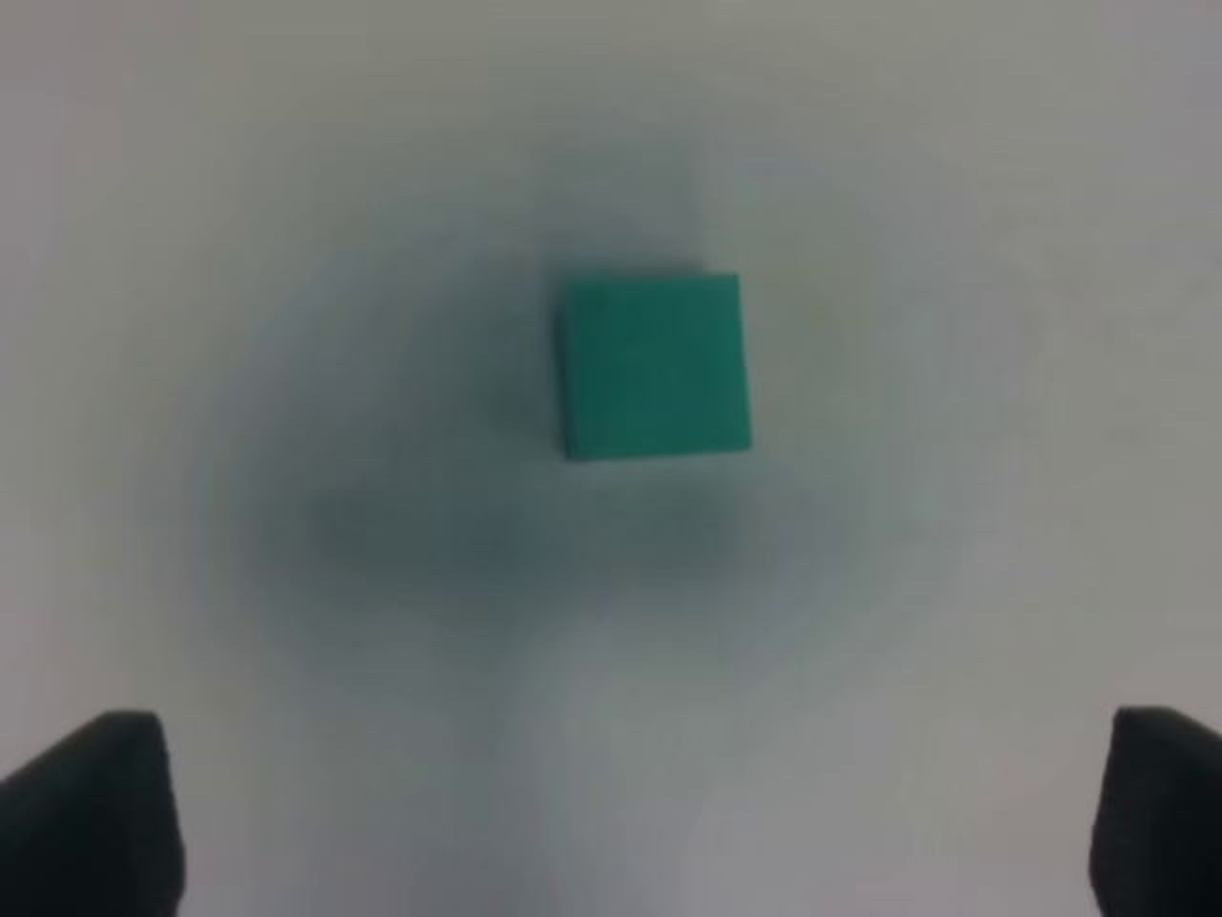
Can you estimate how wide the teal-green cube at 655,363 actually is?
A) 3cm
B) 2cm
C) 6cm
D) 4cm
D)

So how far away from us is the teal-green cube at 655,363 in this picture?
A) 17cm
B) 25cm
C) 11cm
B)

